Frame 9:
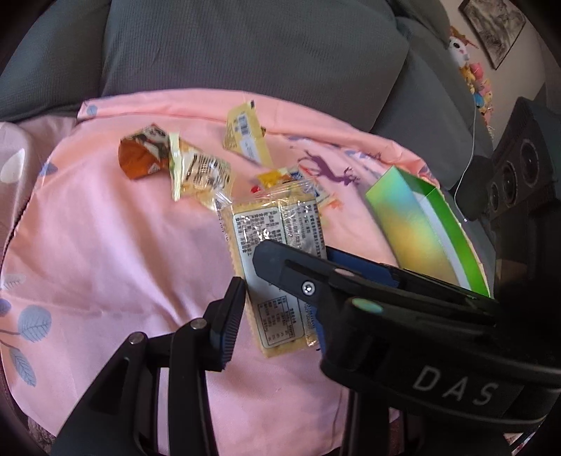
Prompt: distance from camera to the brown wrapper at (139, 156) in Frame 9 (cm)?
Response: 16.9 cm

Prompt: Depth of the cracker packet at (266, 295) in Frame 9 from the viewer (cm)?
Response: 11.6 cm

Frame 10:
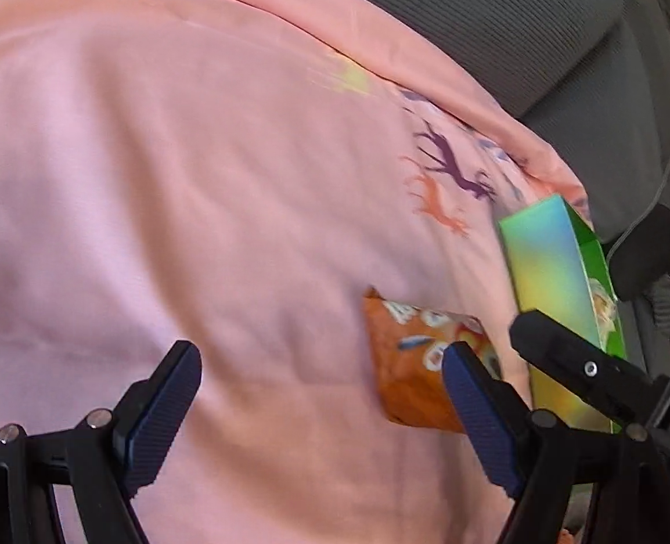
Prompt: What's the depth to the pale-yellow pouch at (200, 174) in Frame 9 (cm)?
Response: 19.1 cm

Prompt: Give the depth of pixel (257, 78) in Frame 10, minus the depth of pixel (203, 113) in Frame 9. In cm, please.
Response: -8.0 cm

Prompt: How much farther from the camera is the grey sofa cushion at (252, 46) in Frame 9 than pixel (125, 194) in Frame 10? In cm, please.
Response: 12.5 cm

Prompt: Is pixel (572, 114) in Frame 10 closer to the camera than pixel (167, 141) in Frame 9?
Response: no

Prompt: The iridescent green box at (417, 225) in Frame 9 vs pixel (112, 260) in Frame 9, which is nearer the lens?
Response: pixel (112, 260) in Frame 9

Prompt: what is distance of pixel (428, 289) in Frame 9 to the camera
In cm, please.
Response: 9.7 cm

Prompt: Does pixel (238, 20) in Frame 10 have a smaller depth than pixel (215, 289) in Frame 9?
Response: no

